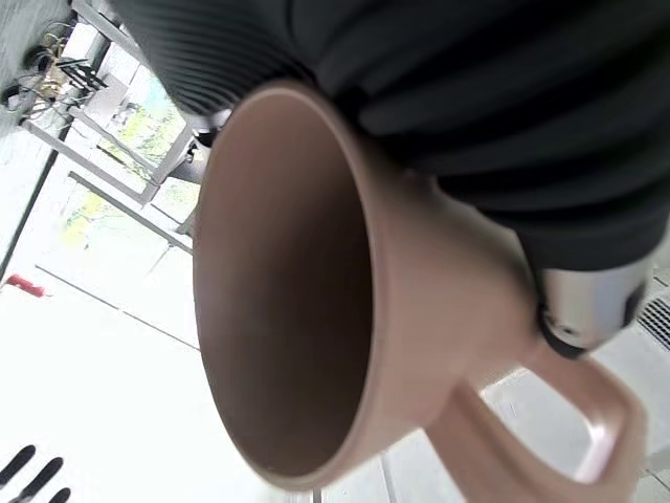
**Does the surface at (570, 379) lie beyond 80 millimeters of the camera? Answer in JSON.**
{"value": true}

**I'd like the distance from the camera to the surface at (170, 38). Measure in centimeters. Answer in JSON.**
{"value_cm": 6.5}

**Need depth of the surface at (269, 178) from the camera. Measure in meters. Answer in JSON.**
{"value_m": 0.106}

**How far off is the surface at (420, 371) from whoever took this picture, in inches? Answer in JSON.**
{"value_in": 2.6}

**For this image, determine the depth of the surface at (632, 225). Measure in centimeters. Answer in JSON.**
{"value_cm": 5.2}

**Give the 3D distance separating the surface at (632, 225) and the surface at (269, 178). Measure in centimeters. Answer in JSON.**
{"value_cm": 9.2}

